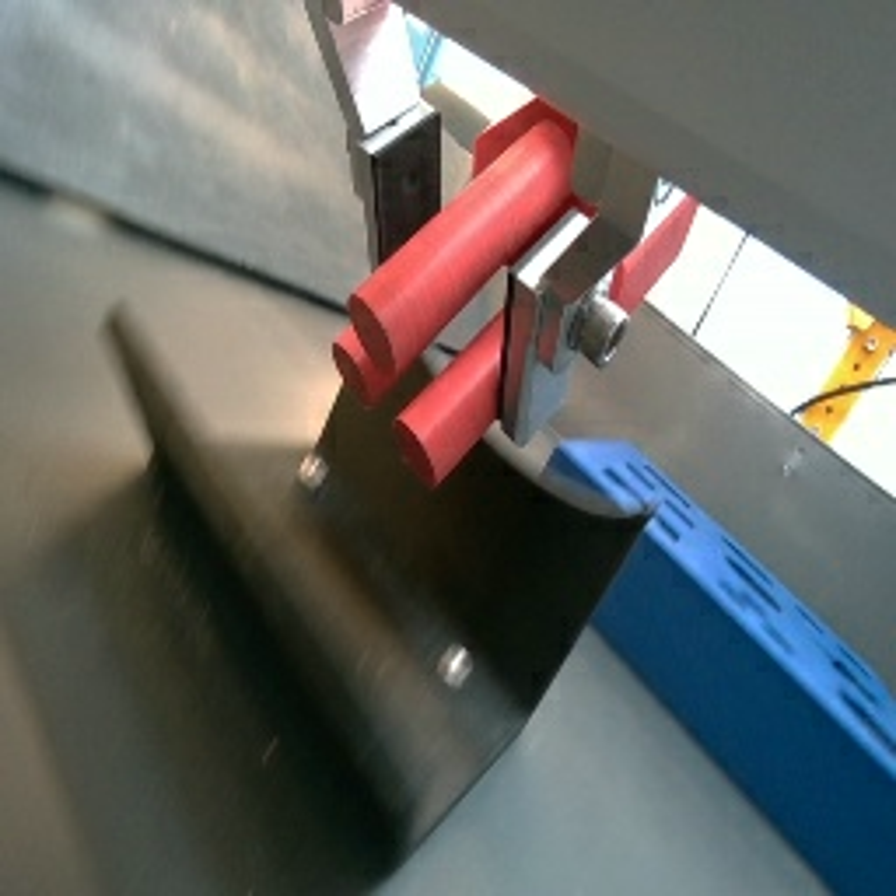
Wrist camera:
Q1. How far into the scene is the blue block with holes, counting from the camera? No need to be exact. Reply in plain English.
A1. 25 cm, roughly.

